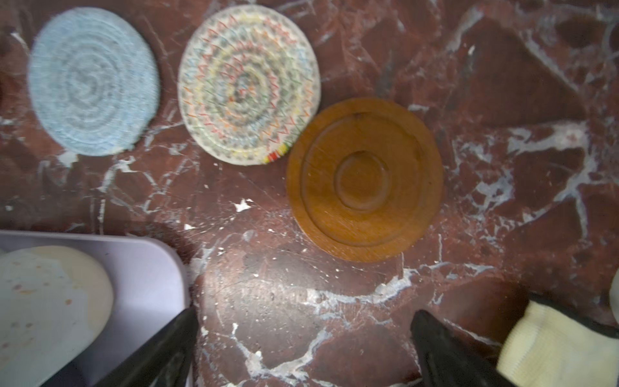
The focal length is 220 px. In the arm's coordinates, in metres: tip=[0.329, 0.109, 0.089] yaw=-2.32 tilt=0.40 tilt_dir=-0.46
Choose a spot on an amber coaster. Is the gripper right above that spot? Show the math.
Amber coaster: pixel (364, 182)
Where the gripper would land: (310, 253)
Gap right in the image ≈ 0.040 m
Gap up in the image ≈ 0.054 m
Image right, in the arm's axes = (cos(yaw), sin(yaw)) = (cos(-2.32), sin(-2.32)) = (-0.681, -0.732)
Image up, in the arm's axes = (-sin(yaw), cos(yaw)) = (0.732, -0.681)
Move = gap right × image right + gap up × image up = 0.040 × (-0.681, -0.732) + 0.054 × (0.732, -0.681) = (0.012, -0.066) m
Goal = tip + move = (0.329, 0.109) + (0.012, -0.066) = (0.341, 0.043) m
Distance to move = √(0.012² + (-0.066)²) = 0.067 m
Lined up (within 0.02 m)? 0.067 ≥ 0.02, so no
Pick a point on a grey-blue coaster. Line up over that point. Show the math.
Grey-blue coaster: pixel (93, 75)
Where the gripper would land: (310, 253)
Gap right in the image ≈ -0.170 m
Gap up in the image ≈ 0.131 m
Image right, in the arm's axes = (cos(yaw), sin(yaw)) = (cos(-2.32), sin(-2.32)) = (-0.681, -0.732)
Image up, in the arm's axes = (-sin(yaw), cos(yaw)) = (0.732, -0.681)
Move = gap right × image right + gap up × image up = -0.170 × (-0.681, -0.732) + 0.131 × (0.732, -0.681) = (0.212, 0.035) m
Goal = tip + move = (0.329, 0.109) + (0.212, 0.035) = (0.541, 0.144) m
Distance to move = √(0.212² + 0.035²) = 0.215 m
Lined up before moving (within 0.02 m)? 0.215 ≥ 0.02, so no
